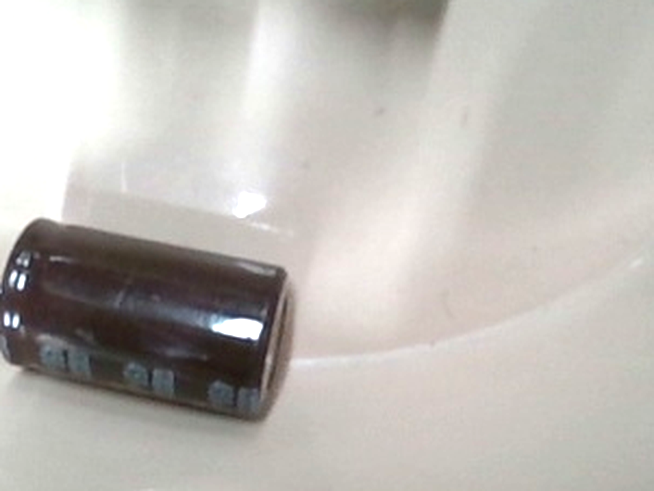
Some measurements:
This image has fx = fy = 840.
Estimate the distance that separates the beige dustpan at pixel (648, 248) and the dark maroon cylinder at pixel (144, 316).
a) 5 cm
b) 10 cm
b
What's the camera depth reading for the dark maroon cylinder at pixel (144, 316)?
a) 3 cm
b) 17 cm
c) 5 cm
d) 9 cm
b
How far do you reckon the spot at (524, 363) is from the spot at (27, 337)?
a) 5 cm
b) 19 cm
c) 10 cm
c
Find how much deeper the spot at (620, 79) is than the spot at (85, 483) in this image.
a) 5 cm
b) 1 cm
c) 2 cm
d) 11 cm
c
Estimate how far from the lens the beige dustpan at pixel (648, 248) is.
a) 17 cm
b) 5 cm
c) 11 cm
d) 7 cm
a
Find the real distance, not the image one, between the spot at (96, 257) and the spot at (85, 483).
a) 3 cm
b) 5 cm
b
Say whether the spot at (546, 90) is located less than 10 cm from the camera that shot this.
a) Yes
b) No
b
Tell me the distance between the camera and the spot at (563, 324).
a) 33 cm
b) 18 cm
b
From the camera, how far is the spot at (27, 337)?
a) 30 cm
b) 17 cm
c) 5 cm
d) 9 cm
b
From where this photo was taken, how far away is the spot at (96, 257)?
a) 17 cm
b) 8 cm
a
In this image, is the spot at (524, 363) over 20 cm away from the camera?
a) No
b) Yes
a
